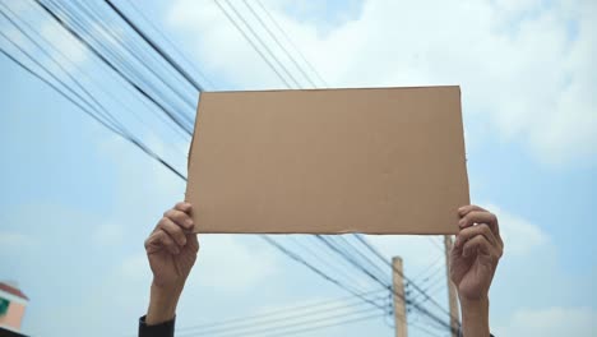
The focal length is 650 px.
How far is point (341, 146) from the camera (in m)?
1.096
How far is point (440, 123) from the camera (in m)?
1.093
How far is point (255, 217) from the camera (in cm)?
105.4
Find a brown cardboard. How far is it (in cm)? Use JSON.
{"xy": [329, 161], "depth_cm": 108.6}
